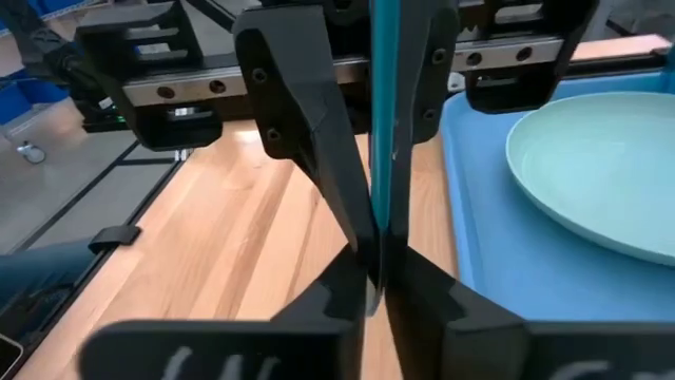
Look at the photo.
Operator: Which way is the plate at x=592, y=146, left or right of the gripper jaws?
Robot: Right, judging by the image.
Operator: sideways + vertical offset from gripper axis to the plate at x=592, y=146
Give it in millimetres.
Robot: It's 265 mm to the right and 27 mm down.
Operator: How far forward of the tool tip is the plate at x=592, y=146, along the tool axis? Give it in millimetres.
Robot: The plate at x=592, y=146 is 266 mm ahead.
